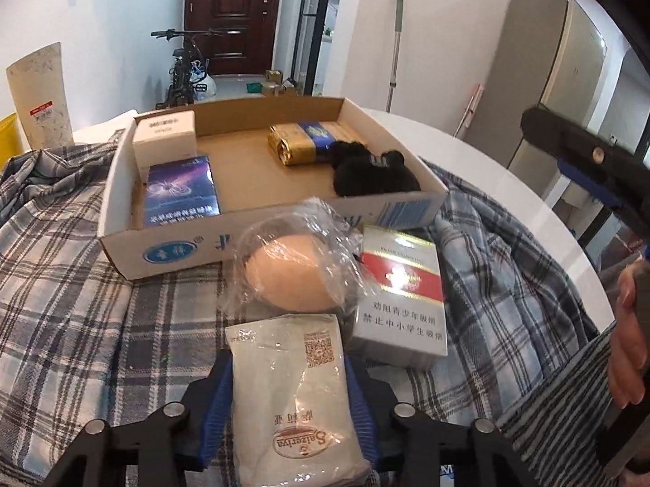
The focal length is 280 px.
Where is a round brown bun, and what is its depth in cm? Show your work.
Position in the image: (283, 270)
Edges: (249, 284), (320, 270)
Size in the image = sqrt((320 - 249)^2 + (284 - 270)^2) = 72 px
Actual size ≈ 3.5 cm
Depth = focal length * actual size / size in the image = 280 * 3.5 / 72 = 13.6 cm
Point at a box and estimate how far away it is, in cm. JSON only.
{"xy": [398, 327], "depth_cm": 13.4}
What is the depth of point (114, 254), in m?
0.133
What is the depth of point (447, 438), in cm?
6.3
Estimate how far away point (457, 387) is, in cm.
13.9
